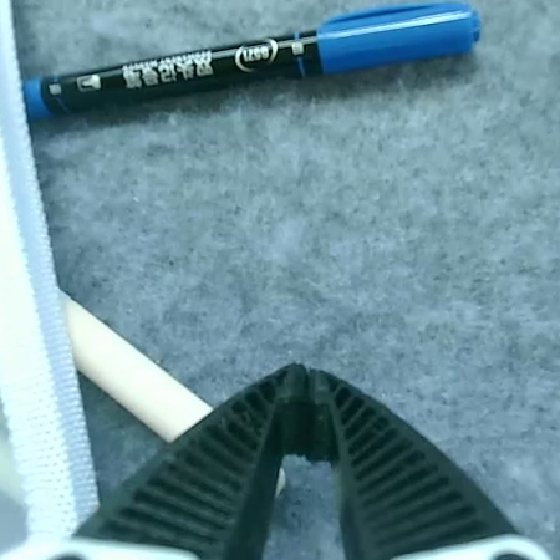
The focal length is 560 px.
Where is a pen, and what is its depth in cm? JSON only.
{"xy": [250, 54], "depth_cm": 14.2}
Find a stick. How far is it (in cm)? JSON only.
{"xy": [133, 380], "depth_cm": 13.2}
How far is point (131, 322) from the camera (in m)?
0.144
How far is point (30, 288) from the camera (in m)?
0.123
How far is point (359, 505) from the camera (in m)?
0.083
